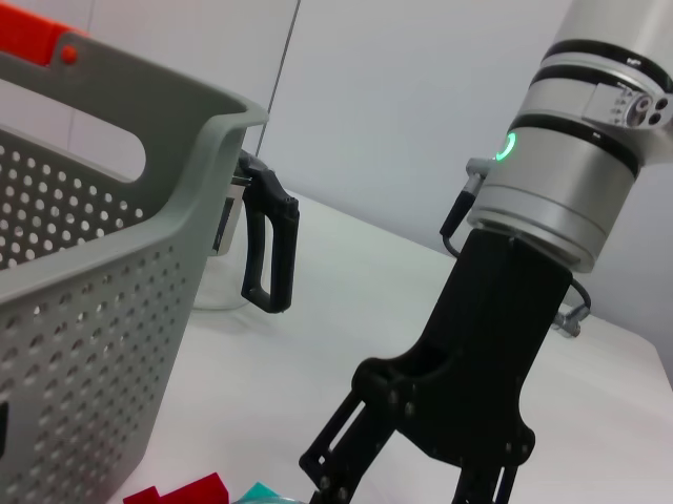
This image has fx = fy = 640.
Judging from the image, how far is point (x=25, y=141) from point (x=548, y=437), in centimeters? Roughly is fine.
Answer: About 42 centimeters.
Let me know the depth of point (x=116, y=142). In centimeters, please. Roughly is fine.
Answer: About 64 centimeters.
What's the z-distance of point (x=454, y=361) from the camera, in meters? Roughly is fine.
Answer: About 0.27 meters.
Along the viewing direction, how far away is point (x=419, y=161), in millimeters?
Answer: About 850 millimeters.
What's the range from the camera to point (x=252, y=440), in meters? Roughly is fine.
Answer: About 0.39 meters.
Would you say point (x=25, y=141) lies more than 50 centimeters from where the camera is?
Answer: No.
